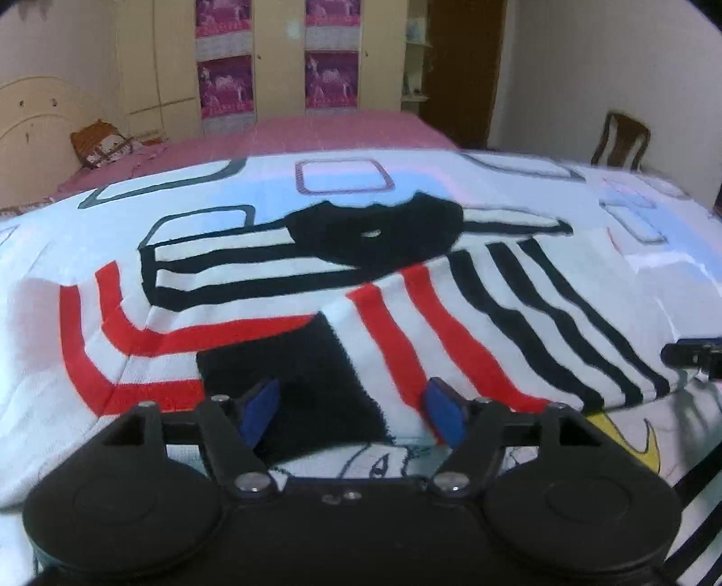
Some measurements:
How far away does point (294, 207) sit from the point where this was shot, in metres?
~0.305 metres

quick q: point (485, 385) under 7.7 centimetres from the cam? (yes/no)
no

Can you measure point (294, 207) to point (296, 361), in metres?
~0.188 metres

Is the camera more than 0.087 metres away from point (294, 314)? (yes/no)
yes

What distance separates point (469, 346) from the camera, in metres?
~0.174 metres

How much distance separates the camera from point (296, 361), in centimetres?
~16.3 centimetres

